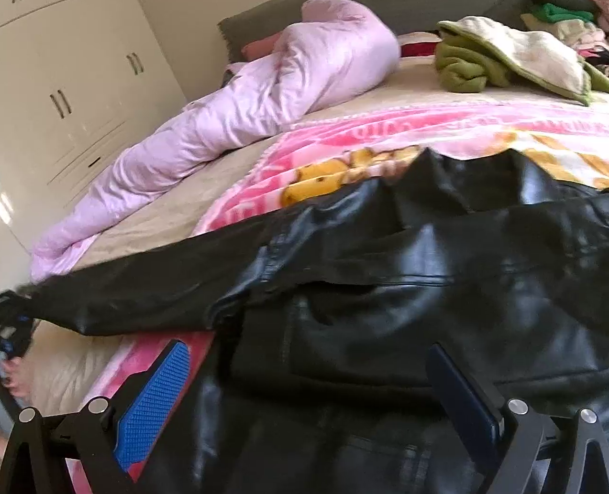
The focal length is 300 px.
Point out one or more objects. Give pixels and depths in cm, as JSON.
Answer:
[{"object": "black leather jacket", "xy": [429, 312], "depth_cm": 20.1}, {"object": "pink duvet", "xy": [238, 106], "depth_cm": 68.7}, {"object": "pink cartoon blanket", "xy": [405, 140], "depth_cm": 44.4}]

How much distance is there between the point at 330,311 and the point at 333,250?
8.9 centimetres

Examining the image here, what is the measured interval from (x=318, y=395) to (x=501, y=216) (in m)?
0.210

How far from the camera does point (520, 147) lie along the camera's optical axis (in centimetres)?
33.6

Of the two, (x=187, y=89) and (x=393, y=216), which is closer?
(x=393, y=216)

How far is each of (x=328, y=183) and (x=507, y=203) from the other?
231 mm

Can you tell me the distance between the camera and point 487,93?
0.585 metres

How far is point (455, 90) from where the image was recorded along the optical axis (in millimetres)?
652

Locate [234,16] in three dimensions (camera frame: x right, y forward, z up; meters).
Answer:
(-0.513, 1.606, 1.691)

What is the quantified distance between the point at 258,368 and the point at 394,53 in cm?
108.3

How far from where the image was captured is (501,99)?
0.522 m

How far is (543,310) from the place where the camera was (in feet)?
0.547

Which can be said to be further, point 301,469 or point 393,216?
point 393,216

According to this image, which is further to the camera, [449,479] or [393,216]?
[393,216]

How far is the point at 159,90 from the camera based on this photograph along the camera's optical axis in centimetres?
210.9

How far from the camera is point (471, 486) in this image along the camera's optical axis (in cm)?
10.1

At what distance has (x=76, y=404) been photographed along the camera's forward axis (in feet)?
0.854

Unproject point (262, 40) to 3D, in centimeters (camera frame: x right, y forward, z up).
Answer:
(-28.8, 162.8, 141.5)
